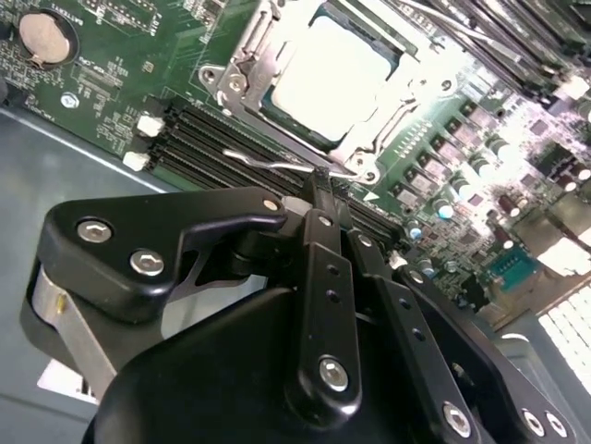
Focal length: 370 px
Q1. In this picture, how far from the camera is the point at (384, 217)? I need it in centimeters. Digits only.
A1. 20.9

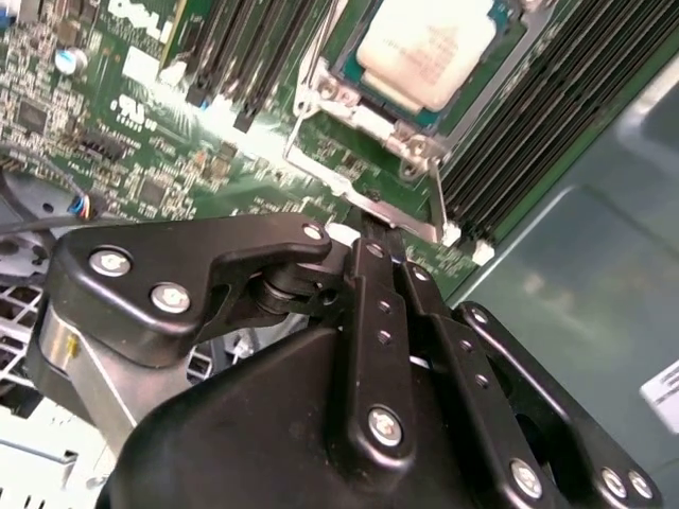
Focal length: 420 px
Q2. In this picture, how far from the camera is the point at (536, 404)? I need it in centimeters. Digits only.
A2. 10.0

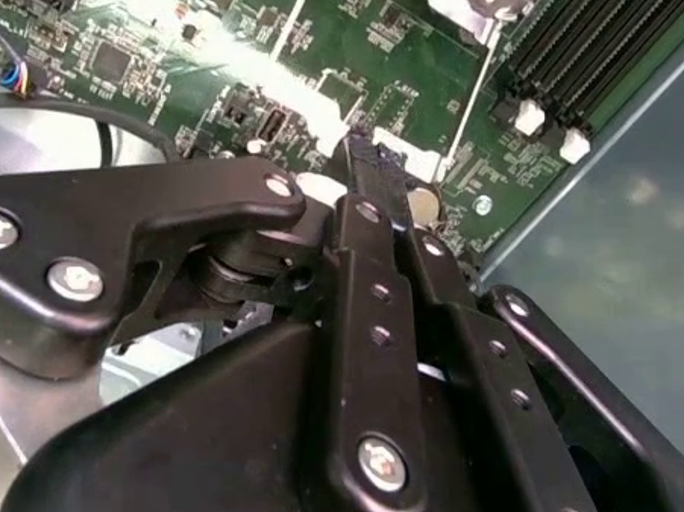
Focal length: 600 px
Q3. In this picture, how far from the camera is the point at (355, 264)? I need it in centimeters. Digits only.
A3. 9.8

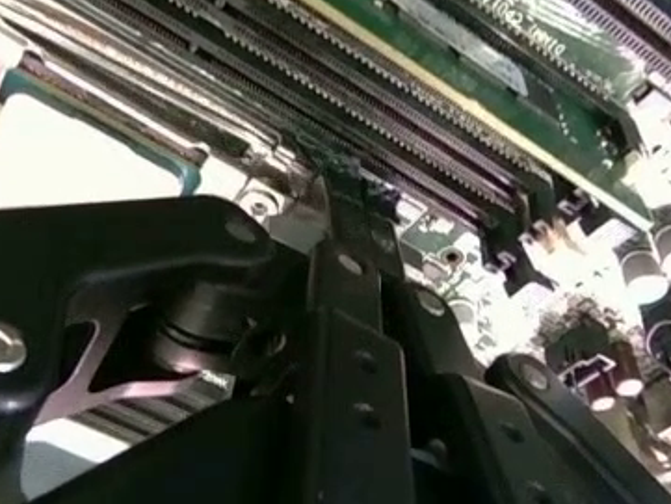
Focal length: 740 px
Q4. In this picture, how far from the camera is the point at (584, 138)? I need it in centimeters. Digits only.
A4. 12.4

